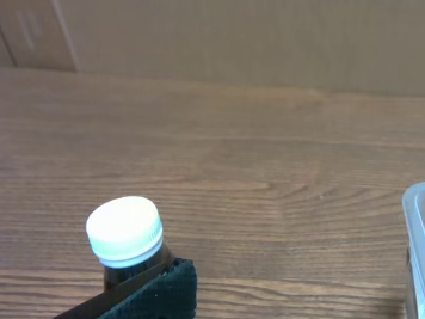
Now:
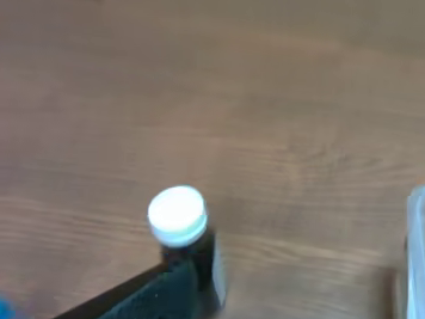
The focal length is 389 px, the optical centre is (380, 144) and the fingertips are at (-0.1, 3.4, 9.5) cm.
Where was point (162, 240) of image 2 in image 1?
[106, 261]
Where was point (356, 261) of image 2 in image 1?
[351, 295]
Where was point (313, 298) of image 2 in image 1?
out of view
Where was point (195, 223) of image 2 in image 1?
[146, 236]
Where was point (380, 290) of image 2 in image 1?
out of view
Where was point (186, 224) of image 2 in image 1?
[136, 237]
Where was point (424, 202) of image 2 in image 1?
[423, 201]
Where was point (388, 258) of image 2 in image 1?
[389, 289]
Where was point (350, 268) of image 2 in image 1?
[345, 303]
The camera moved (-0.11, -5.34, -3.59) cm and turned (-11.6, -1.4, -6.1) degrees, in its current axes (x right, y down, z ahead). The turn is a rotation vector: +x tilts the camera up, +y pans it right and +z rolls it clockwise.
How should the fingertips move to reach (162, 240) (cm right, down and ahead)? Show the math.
In image 1: (106, 261)
Lens distortion: small
Corrected for the turn = (106, 261) rotated by (11.6, 1.4, 6.1) degrees = (122, 150)
Shift in y = 150 - 240 = -90 px
Pixels from centre = 150 - 144 = 6 px
Depth = (focal length * move down - pixels from centre * move ahead) / shift = (389 * (-5.34) - 6 * (-3.59)) / (-90) = (-2077.26 - (-21.54)) / (-90) = -2055.72 / (-90) = 22.8 cm
Right of the camera = (x - centre x) * depth / focal length = (162 - 380) * 22.8 / 389 = -12.8 cm
Down from the camera = (y - centre y) * depth / focal length = (240 - 144) * 22.8 / 389 = 5.6 cm
Offset = (right, down, depth) - fingertips = (-12.8, 5.6, 22.8) - (-0.1, 3.4, 9.5) = (-12.7, 2.2, 13.3) cm
Between the fingers? no
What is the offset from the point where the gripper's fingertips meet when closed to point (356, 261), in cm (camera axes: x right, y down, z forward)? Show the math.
In image 1: (351, 295)
Lens distortion: small
Corrected for the turn = (351, 295) rotated by (11.6, 1.4, 6.1) degrees = (351, 207)
Shift in y = 207 - 261 = -54 px
Pixels from centre = 207 - 144 = 63 px
Depth = (focal length * move down - pixels from centre * move ahead) / shift = (389 * (-5.34) - 63 * (-3.59)) / (-54) = (-2077.26 - (-226.17)) / (-54) = -1851.09 / (-54) = 34.3 cm
Right of the camera = (x - centre x) * depth / focal length = (356 - 380) * 34.3 / 389 = -2.1 cm
Down from the camera = (y - centre y) * depth / focal length = (261 - 144) * 34.3 / 389 = 10.3 cm
Offset = (right, down, depth) - fingertips = (-2.1, 10.3, 34.3) - (-0.1, 3.4, 9.5) = (-2.0, 6.9, 24.8) cm
Between the fingers? no
